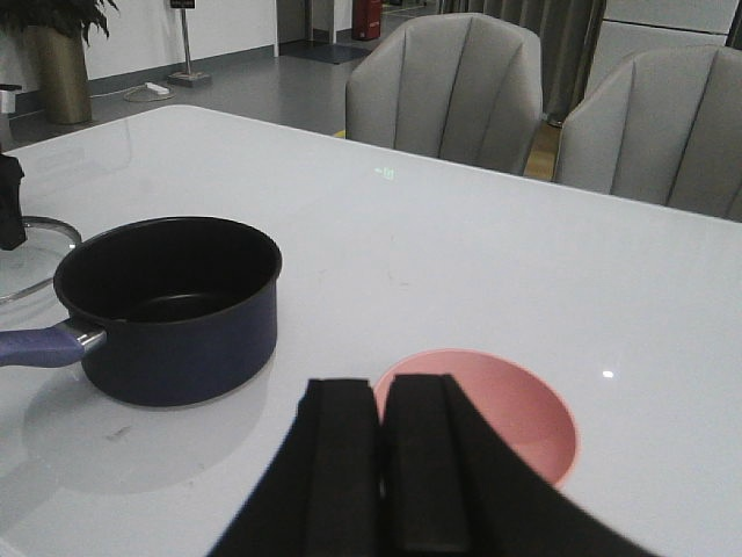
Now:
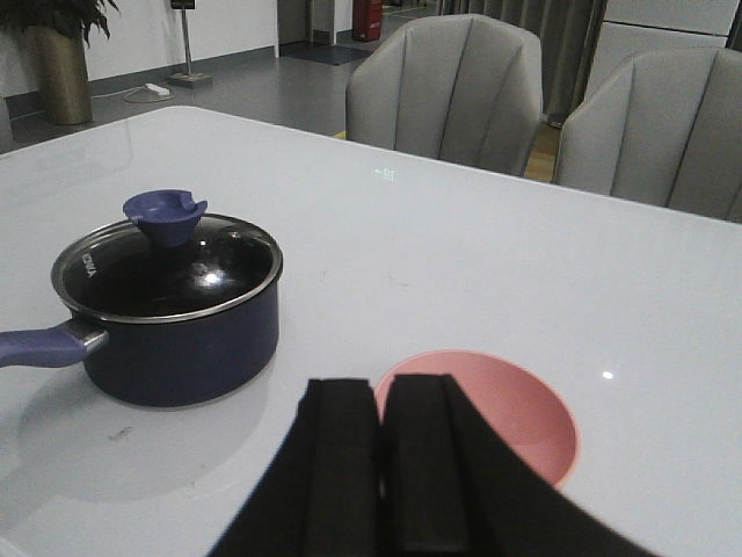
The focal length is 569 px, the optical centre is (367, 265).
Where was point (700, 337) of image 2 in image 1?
[700, 335]
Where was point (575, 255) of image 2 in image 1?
[575, 254]
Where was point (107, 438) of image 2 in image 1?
[106, 438]
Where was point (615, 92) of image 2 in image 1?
[614, 90]
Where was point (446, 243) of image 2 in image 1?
[446, 242]
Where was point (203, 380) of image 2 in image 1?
[202, 379]
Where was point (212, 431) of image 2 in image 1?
[211, 430]
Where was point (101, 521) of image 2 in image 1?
[100, 521]
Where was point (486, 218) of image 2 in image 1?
[485, 217]
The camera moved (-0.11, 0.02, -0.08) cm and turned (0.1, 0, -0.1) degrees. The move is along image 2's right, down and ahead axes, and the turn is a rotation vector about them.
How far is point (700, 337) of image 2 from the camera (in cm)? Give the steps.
Same point in image 1: (700, 335)
Lens distortion: small
Corrected for the turn = (700, 335) rotated by (-0.1, 0, 0.1) degrees = (700, 337)
Parallax in x = 700 - 700 = 0 px, too small to triangulate
Depth ≈ 56.8 cm
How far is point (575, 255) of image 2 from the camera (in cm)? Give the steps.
Same point in image 1: (575, 254)
Lens distortion: small
Corrected for the turn = (575, 254) rotated by (-0.1, 0, 0.1) degrees = (575, 255)
Parallax in x = 575 - 575 = 0 px, too small to triangulate
Depth ≈ 69.7 cm
